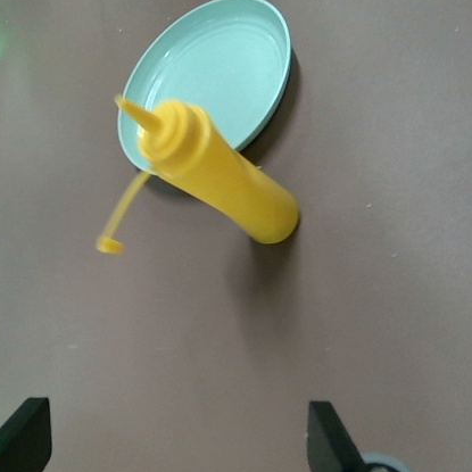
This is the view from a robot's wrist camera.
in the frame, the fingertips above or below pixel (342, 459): above
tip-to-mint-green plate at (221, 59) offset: right by 2 centimeters, up by 22 centimeters and forward by 31 centimeters
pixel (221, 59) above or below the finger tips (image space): above
